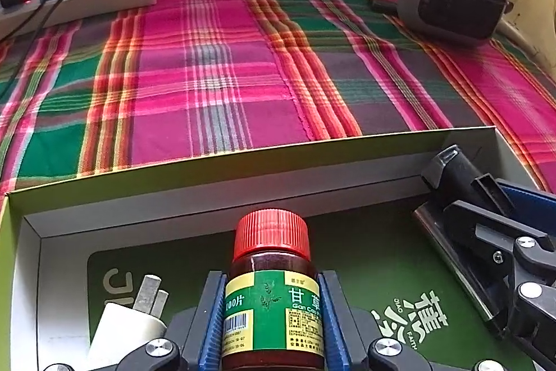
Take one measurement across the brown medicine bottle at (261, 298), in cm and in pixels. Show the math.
True size ≈ 3.0 cm
Opposite edges: (223, 298), (320, 298)
Size in pixels = 320 - 223 = 97 px
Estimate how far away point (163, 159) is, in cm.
16.9
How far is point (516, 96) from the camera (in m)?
0.258
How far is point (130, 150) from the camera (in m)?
0.171
